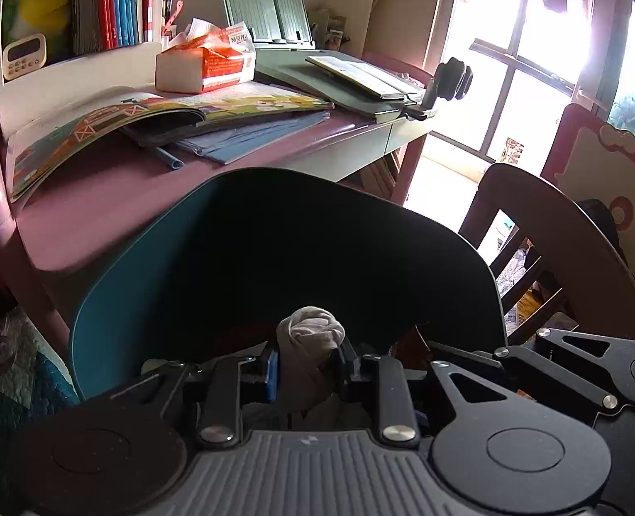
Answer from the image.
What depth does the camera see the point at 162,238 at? 18.0 cm.
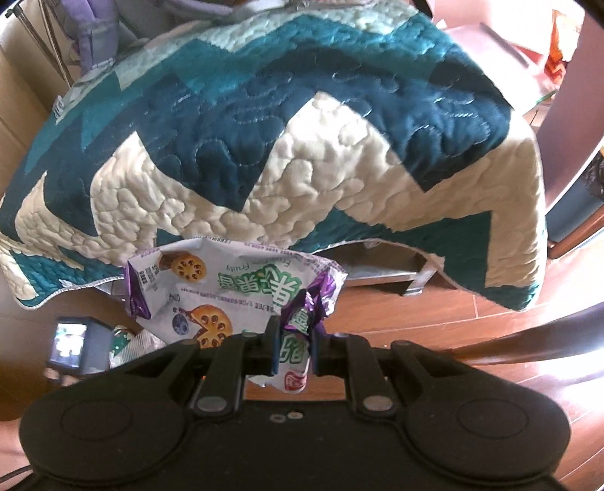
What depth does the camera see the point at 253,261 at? 14.4 cm.
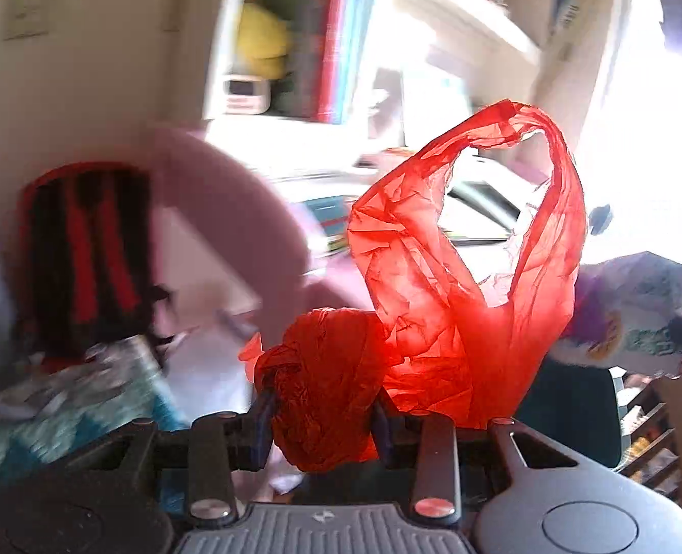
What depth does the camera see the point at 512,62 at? 112.2 cm.
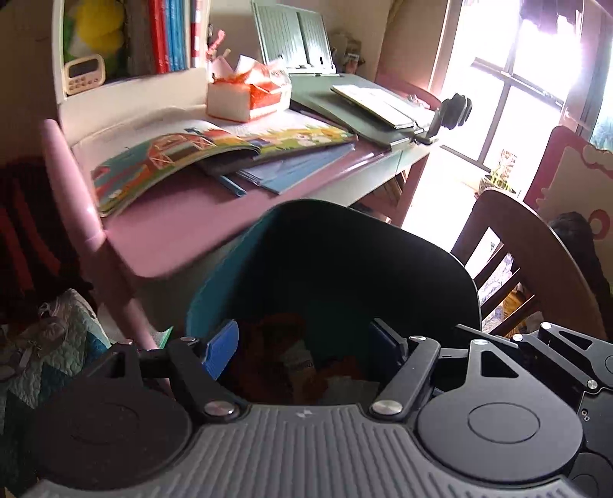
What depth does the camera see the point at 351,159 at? 41.1 cm.
